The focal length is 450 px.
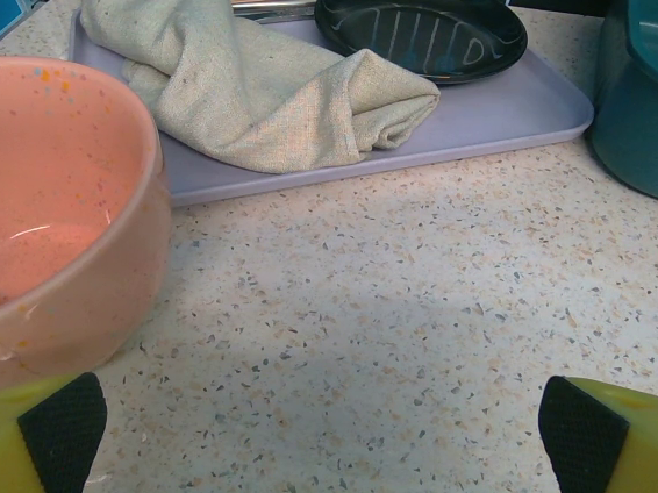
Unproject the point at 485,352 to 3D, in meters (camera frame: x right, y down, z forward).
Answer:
(0.063, 0.043, 0.187)

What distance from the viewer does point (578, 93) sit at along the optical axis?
287 millimetres

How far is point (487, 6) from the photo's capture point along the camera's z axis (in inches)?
13.47

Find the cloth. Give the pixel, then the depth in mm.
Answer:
(256, 73), 260 mm

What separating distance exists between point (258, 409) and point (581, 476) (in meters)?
0.110

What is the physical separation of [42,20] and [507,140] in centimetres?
34.1

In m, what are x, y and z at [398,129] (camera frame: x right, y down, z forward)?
(0.037, -0.064, 0.246)

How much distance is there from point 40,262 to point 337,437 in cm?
13.9

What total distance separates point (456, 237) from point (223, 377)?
127 mm

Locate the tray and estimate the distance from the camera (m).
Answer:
(501, 107), 0.290 m

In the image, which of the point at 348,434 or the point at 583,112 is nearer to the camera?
the point at 348,434

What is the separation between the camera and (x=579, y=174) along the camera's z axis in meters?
0.260

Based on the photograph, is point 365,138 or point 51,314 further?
point 365,138

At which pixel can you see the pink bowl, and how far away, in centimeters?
(47, 223), 19.1 centimeters

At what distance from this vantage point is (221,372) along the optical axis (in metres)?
0.172

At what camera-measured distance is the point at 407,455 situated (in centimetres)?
16.0

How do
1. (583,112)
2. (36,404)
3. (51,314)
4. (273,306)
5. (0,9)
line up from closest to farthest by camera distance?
1. (36,404)
2. (51,314)
3. (273,306)
4. (583,112)
5. (0,9)

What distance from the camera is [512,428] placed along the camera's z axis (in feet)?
0.554

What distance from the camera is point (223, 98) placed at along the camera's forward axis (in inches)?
8.98

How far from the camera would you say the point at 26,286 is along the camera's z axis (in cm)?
17.7
